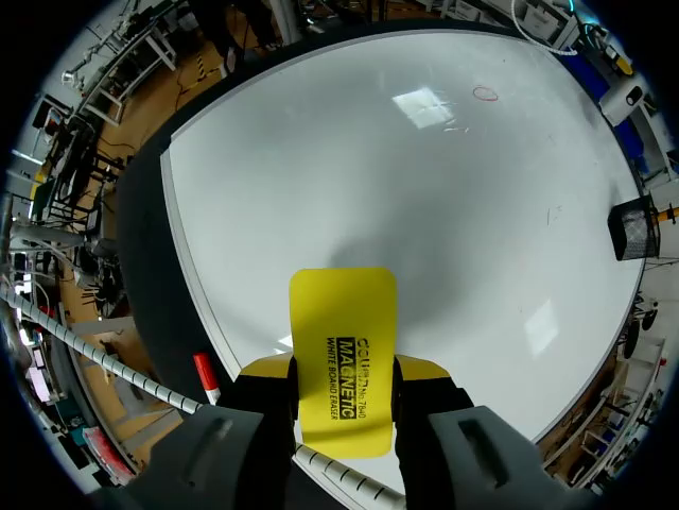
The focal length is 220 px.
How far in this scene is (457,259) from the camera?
16.1 cm

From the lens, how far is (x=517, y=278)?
0.156 m

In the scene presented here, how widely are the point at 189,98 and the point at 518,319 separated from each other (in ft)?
1.579

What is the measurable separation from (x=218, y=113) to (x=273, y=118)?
8.4 centimetres

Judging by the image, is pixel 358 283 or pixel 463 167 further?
pixel 463 167

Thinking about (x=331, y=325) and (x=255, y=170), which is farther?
(x=255, y=170)

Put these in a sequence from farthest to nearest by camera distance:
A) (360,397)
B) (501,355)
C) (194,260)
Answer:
(194,260) > (501,355) > (360,397)

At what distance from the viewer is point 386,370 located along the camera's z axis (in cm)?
9.0

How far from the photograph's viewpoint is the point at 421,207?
0.545 ft

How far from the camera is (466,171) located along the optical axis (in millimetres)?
166

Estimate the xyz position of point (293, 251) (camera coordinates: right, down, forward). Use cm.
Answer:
(-4.0, -0.7, 17.0)

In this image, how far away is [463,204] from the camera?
0.164 metres

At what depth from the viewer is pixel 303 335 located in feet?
0.301

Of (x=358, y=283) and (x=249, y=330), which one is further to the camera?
(x=249, y=330)

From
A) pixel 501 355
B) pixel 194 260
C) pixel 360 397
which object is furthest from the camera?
pixel 194 260

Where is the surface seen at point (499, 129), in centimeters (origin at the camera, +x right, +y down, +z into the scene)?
(16.5, -14.0, 16.7)

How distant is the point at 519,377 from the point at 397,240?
0.186 metres

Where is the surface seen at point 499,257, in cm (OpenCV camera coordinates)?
(13.2, -0.2, 15.9)

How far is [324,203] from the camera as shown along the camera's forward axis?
0.171 metres

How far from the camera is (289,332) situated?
0.541 ft

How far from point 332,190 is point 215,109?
192 millimetres

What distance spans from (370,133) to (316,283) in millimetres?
149

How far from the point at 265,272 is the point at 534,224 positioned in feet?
0.823
